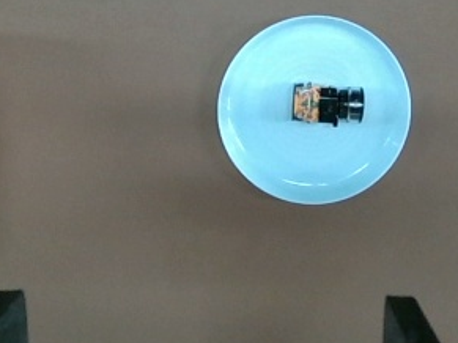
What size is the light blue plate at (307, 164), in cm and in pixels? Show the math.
Actual size ≈ 18.4 cm
Opposite edges: (228, 67), (399, 152)
Apparent size = √((399 - 228)² + (152 - 67)²) = 191 px
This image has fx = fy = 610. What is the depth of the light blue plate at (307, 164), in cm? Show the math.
Depth = focal length · actual size / apparent size = 610 · 18.4 / 191 = 58.8 cm
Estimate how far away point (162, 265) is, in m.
0.63
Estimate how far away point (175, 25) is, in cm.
59.3
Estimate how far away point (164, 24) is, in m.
0.59
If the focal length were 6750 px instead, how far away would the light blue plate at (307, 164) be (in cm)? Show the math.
Depth = focal length · actual size / apparent size = 6750 · 18.4 / 191 = 650.3 cm
